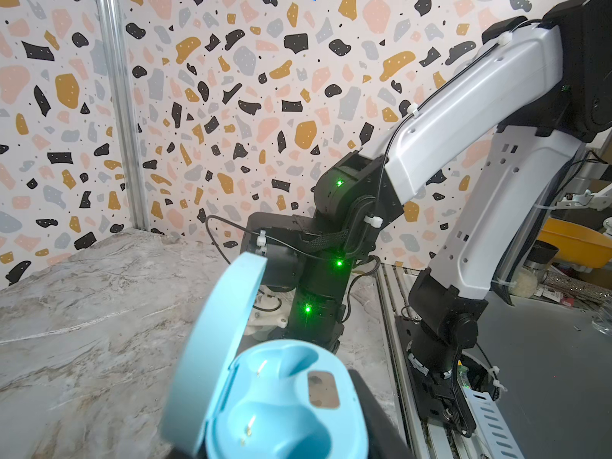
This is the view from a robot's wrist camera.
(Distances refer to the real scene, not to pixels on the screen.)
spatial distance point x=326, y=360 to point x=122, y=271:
61.4 centimetres
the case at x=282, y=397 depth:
6.7 centimetres
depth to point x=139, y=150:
70.3 centimetres
